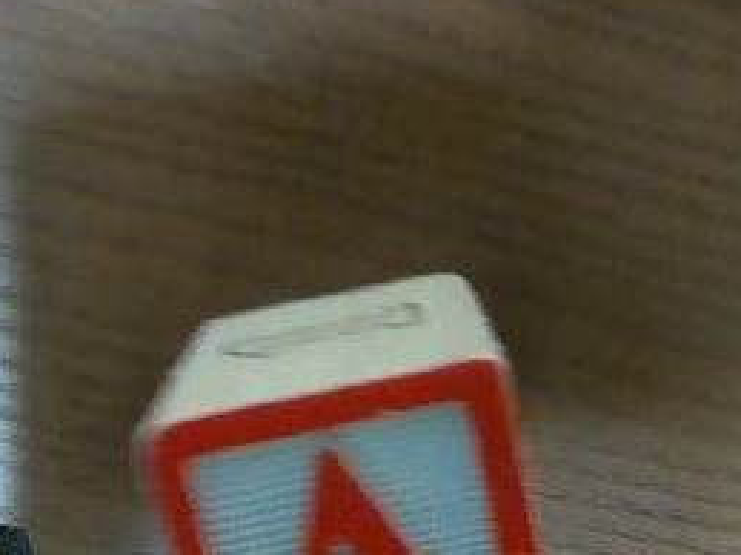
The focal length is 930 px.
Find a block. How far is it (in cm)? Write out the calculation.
Location: (330, 424)
Endpoints: (174, 543), (519, 463)
Size in pixels = √((519 - 174)² + (543 - 463)²) = 354 px
Real size ≈ 2.8 cm
Depth = focal length × real size / size in pixels = 930 × 2.8 / 354 = 7.4 cm
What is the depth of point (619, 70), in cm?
9.9
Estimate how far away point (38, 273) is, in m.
0.10
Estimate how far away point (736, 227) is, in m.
0.10
